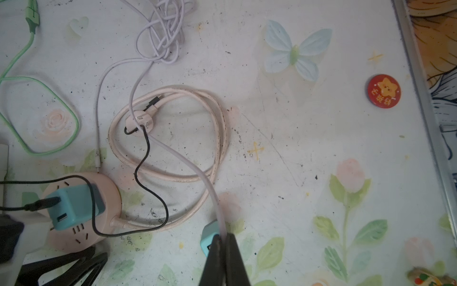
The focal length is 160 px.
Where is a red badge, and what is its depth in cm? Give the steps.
Position in the image: (384, 92)
Endpoints: (384, 74), (384, 108)
Apparent span = 108 - 74 = 34 px
Physical span: about 4.9 cm
Distance = focal length * physical span / apparent span = 160 * 4.9 / 34 = 23.1 cm
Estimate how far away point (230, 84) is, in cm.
25.5
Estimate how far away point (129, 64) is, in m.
0.265
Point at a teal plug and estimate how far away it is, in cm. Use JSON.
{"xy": [72, 211], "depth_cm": 18.2}
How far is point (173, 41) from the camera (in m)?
0.259
